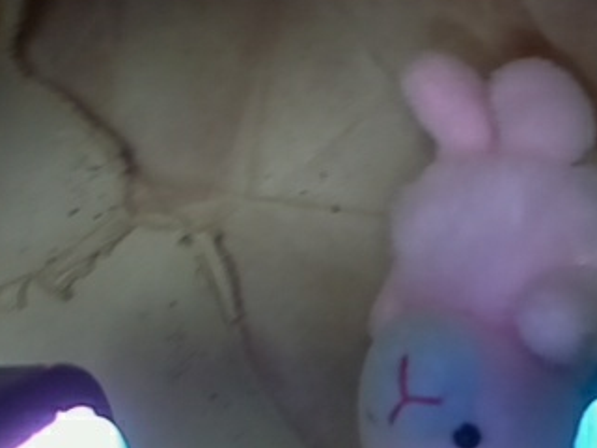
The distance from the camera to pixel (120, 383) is 12.5 centimetres.
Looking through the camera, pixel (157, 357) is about 12.6 centimetres away.
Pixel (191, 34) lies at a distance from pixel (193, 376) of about 7.0 centimetres.
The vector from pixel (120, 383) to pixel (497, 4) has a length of 10.6 centimetres.
